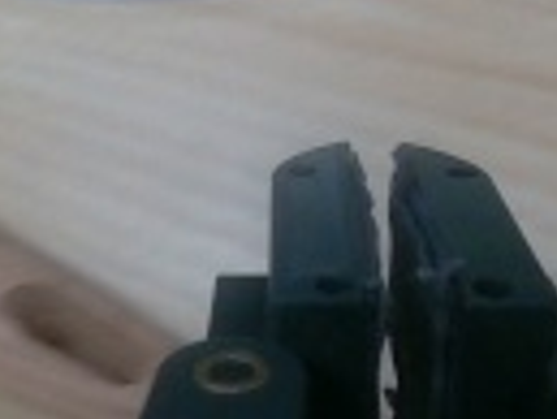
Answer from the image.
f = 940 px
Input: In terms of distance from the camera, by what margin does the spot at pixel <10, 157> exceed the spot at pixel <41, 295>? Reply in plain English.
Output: Depth-wise, the spot at pixel <10, 157> exceeds the spot at pixel <41, 295> by 3.5 centimeters.
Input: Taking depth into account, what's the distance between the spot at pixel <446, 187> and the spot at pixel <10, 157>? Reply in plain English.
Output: Going straight from the spot at pixel <446, 187> to the spot at pixel <10, 157> covers 9.7 centimeters.
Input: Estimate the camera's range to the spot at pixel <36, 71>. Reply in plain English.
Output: The depth at the spot at pixel <36, 71> is 17.7 centimeters.
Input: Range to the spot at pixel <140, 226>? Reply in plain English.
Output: The distance between the lens and the spot at pixel <140, 226> is 15.5 centimeters.
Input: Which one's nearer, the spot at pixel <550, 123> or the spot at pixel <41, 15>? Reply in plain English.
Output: Of the spot at pixel <550, 123> and the spot at pixel <41, 15>, the camera is closer to the spot at pixel <550, 123>.
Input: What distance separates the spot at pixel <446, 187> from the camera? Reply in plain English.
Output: The distance between the lens and the spot at pixel <446, 187> is 9.5 centimeters.
